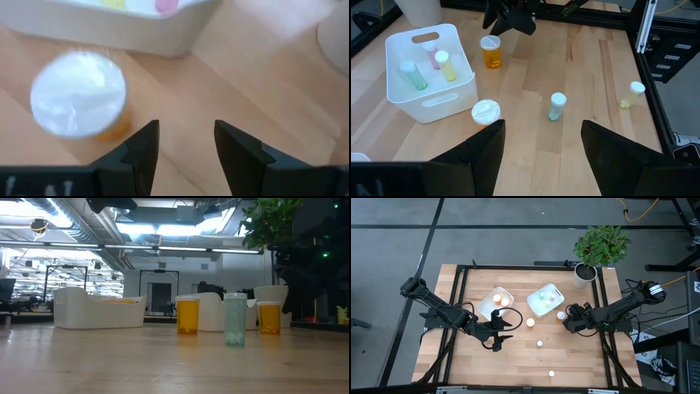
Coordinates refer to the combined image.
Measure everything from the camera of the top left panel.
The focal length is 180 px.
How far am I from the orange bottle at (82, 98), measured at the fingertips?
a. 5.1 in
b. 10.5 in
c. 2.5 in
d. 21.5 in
c
